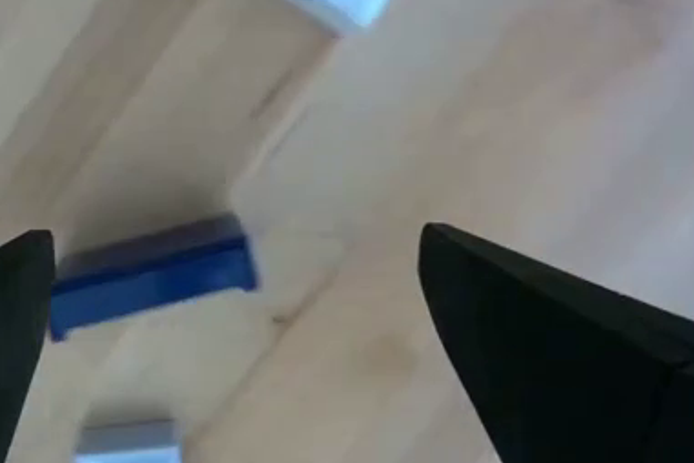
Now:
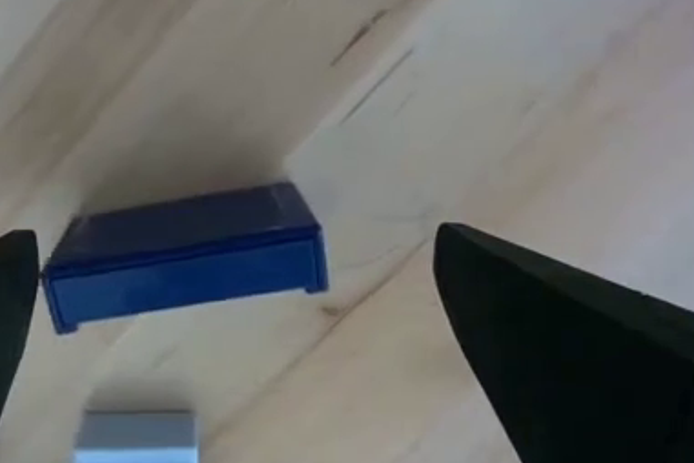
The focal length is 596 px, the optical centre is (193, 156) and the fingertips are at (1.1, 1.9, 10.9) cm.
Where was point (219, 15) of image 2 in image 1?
[165, 85]
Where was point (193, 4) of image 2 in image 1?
[145, 78]
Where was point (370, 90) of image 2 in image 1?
[285, 136]
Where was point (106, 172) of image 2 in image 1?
[88, 214]
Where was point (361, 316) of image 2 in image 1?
[304, 322]
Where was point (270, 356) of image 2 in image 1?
[233, 363]
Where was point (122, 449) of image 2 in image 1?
[117, 452]
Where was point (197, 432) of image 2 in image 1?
[179, 436]
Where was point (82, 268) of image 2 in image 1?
[70, 285]
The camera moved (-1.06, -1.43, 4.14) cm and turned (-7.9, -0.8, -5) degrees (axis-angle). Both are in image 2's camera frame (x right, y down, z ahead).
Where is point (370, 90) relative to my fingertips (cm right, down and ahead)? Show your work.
Match in image 1: (285, 136)
Lens distortion: small
Corrected for the turn = (285, 136) rotated by (7.9, 0.8, 5) degrees = (300, 61)
Parallax in x = 300 - 370 = -70 px
Pixels from centre = 300 - 193 = 107 px
Depth = (focal length * move right - pixels from centre * move ahead) / parallax = (596 * (-1.06) - 107 * 4.14) / (-70) = (-631.76 - 442.98) / (-70) = -1074.74 / (-70) = 15.4 cm
Right of the camera = (x - centre x) * depth / focal length = (370 - 193) * 15.4 / 596 = 4.6 cm
Down from the camera = (y - centre y) * depth / focal length = (90 - 156) * 15.4 / 596 = -1.7 cm
From the fingertips = (right, down, depth) - fingertips = (4.6, -1.7, 15.4) - (1.1, 1.9, 10.9) = (3.5, -3.6, 4.5) cm
Would the fingertips close on that exact spot? no
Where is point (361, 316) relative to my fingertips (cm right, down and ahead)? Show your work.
Match in image 1: (304, 322)
Lens distortion: small
Corrected for the turn = (304, 322) rotated by (7.9, 0.8, 5) degrees = (298, 246)
Parallax in y = 246 - 316 = -70 px
Pixels from centre = 246 - 156 = 90 px
Depth = (focal length * move down - pixels from centre * move ahead) / parallax = (596 * (-1.43) - 90 * 4.14) / (-70) = (-852.28 - 372.6) / (-70) = -1224.88 / (-70) = 17.5 cm
Right of the camera = (x - centre x) * depth / focal length = (361 - 193) * 17.5 / 596 = 4.9 cm
Down from the camera = (y - centre y) * depth / focal length = (316 - 156) * 17.5 / 596 = 4.7 cm
From the fingertips = (right, down, depth) - fingertips = (4.9, 4.7, 17.5) - (1.1, 1.9, 10.9) = (3.8, 2.8, 6.6) cm
Would the fingertips close on that exact spot? no
